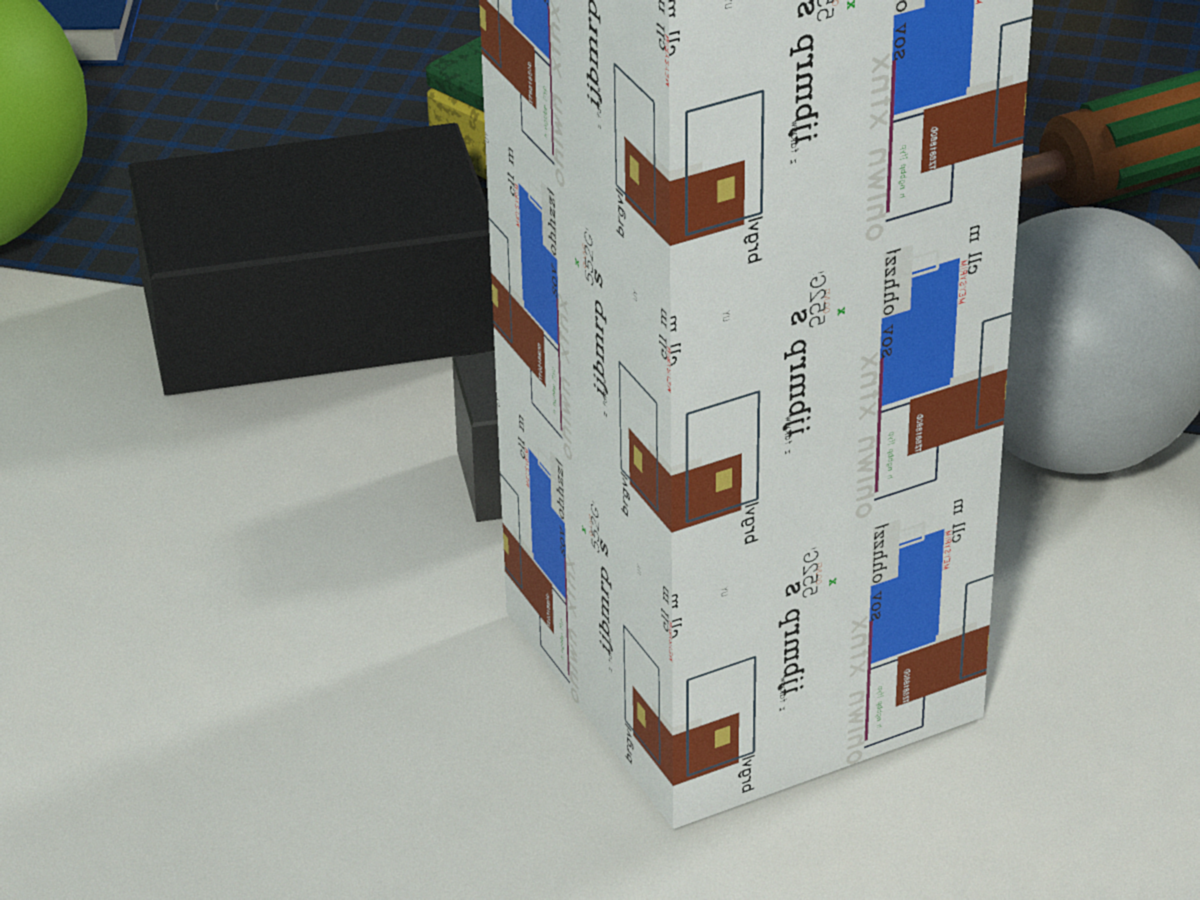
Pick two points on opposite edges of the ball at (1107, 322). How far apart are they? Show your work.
True span ≈ 5.5 cm
Endpoints: (1097, 472), (1115, 211)
Apparent span = sqrt((1115 - 1097)^2 + (472 - 211)^2) = 262 px
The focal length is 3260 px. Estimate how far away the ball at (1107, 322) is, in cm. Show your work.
Depth = focal length * true span / apparent span = 3260 * 5.5 / 262 = 68.4 cm
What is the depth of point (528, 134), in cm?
58.3
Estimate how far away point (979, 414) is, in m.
0.595
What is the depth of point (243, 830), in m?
0.620
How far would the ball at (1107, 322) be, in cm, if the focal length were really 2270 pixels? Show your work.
Depth = focal length * true span / apparent span = 2270 * 5.5 / 262 = 47.7 cm
